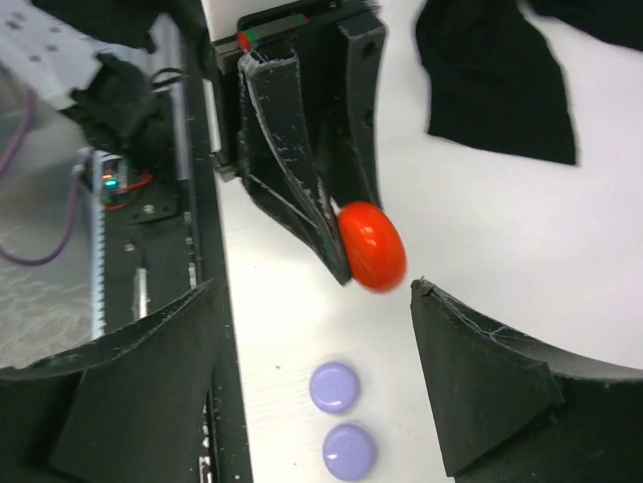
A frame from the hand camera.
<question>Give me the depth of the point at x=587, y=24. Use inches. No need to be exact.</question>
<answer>20 inches.</answer>
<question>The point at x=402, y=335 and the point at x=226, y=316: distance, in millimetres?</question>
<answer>197 millimetres.</answer>
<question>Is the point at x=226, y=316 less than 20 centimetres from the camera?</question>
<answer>Nope.</answer>
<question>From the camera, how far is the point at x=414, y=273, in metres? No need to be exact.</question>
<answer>0.43 metres.</answer>
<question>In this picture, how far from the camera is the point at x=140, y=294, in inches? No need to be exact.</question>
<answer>18 inches.</answer>
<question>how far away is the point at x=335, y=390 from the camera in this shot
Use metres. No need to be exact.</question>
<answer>0.39 metres.</answer>
